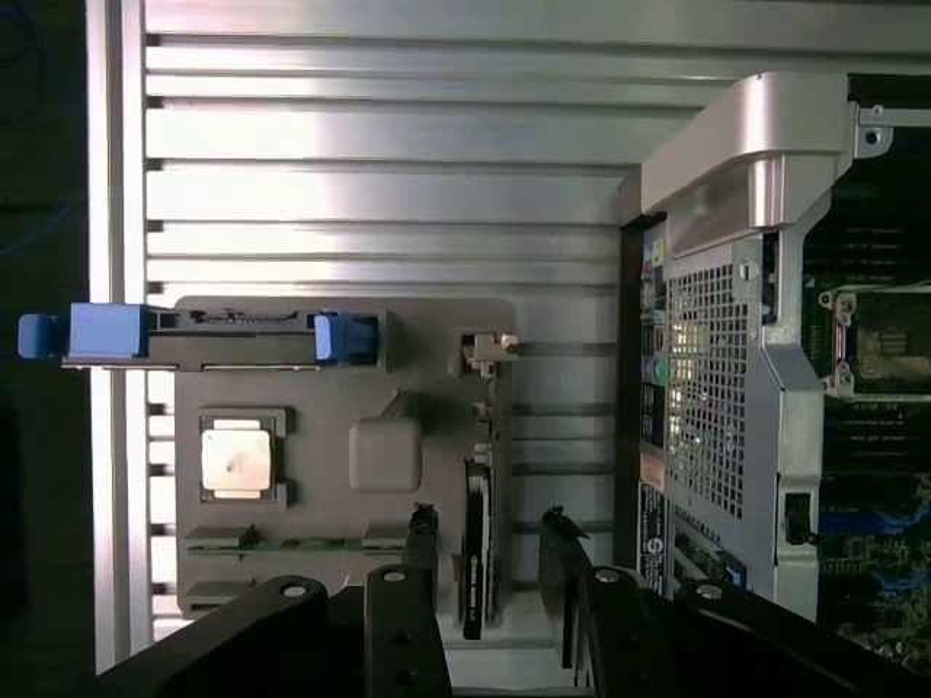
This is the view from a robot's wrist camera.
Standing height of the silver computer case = 17 cm.
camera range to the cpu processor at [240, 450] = 35 cm.
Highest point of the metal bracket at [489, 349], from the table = 13 cm.
